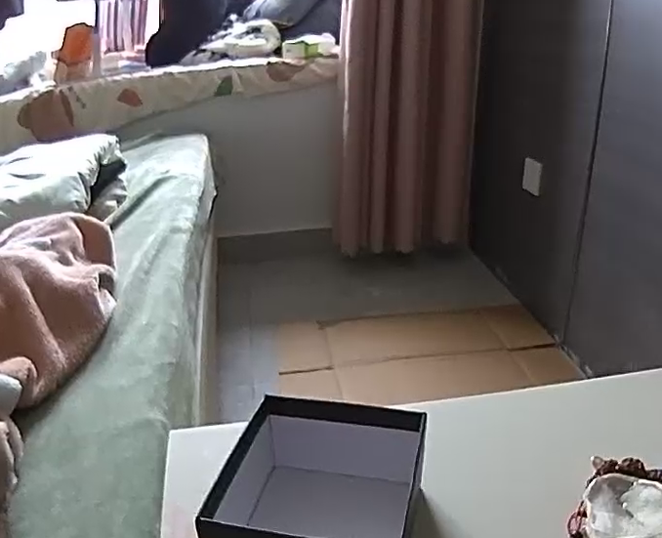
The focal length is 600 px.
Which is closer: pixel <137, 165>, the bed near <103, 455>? bed near <103, 455>
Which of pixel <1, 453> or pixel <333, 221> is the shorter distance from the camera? pixel <1, 453>
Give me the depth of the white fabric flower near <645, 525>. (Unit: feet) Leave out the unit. 0.9
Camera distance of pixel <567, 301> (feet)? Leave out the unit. 4.4
